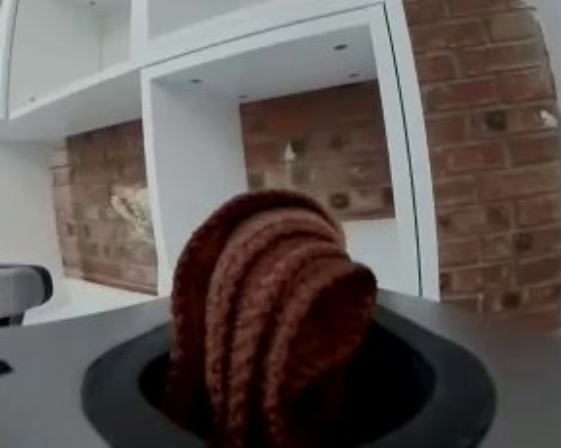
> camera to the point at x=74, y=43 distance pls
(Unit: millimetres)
approx. 551 mm
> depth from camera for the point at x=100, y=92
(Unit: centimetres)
approx. 38.1 cm
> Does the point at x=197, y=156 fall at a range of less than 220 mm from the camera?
no
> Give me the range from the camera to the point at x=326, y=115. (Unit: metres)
approx. 0.540 m
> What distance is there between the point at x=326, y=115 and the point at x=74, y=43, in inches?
approx. 25.4 in
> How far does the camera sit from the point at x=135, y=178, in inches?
approx. 29.6 in
